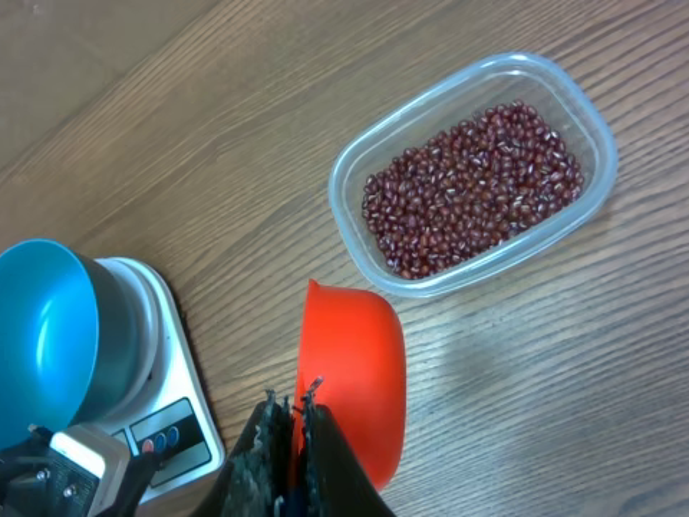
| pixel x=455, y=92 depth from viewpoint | 302 mm. |
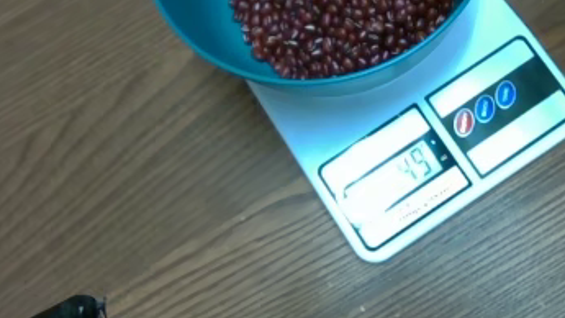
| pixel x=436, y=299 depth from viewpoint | 287 mm. |
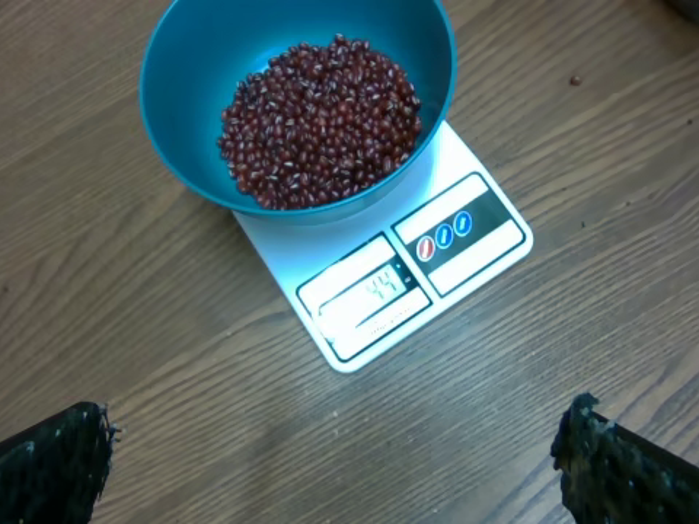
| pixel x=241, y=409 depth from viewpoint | 302 mm. |
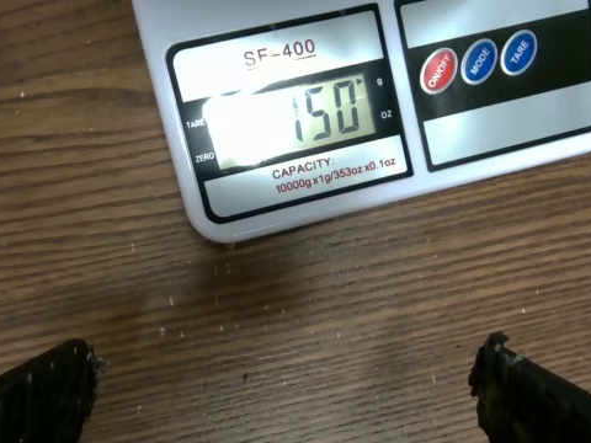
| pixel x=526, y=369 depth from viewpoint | 80 mm. |
